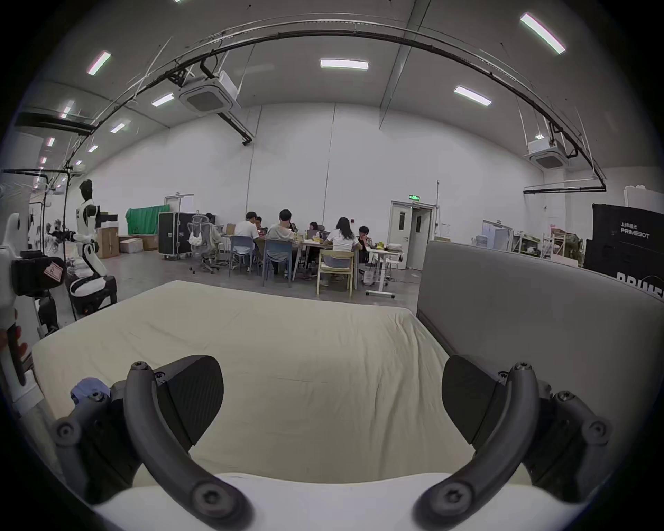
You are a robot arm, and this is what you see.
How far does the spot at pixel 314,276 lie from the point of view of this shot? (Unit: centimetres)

422.6 centimetres

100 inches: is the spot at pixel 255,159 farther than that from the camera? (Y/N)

Y

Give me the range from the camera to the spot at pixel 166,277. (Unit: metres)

2.852 metres

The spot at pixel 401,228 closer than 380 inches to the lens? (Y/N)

Y

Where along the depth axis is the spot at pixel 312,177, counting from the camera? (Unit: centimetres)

565.3 centimetres

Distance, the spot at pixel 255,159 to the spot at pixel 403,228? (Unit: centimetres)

534.5 centimetres

